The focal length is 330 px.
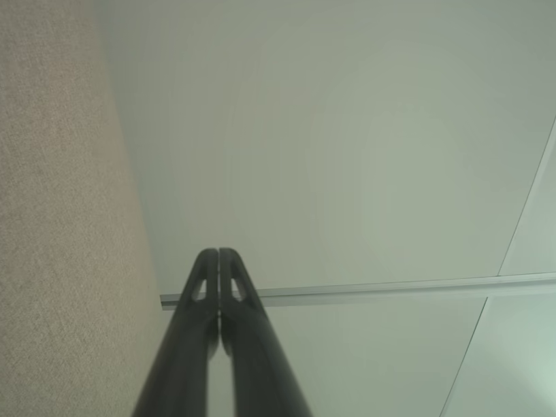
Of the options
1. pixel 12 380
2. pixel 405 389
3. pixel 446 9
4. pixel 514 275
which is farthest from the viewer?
pixel 405 389

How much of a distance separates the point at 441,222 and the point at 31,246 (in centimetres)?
90.0

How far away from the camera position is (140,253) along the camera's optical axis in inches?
16.98

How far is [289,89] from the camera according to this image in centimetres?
72.5

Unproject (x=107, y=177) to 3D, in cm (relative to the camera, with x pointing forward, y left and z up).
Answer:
(34.2, 18.4, 3.4)

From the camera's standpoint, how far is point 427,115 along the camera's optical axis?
779 mm

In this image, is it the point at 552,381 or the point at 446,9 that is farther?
the point at 552,381

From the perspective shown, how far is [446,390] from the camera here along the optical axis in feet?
3.905

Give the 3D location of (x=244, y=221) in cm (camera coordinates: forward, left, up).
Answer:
(84.8, 8.5, -3.4)

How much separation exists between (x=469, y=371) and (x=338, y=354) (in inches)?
17.37

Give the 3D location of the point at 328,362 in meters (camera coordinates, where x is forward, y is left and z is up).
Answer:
(1.092, -0.165, -0.507)

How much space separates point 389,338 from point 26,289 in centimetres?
106.6

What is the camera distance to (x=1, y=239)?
0.557 ft

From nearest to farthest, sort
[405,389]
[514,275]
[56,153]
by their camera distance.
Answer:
[56,153] → [514,275] → [405,389]

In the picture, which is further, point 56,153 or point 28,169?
point 56,153

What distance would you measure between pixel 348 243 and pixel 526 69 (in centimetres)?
51.0

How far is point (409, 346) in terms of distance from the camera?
1.082m

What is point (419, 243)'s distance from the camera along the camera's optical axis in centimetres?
92.1

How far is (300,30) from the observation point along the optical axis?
0.679m

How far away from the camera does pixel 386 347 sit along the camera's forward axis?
107.9 centimetres

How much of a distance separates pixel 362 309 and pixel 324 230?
0.957ft

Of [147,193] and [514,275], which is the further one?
[514,275]

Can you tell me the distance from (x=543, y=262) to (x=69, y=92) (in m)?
1.150
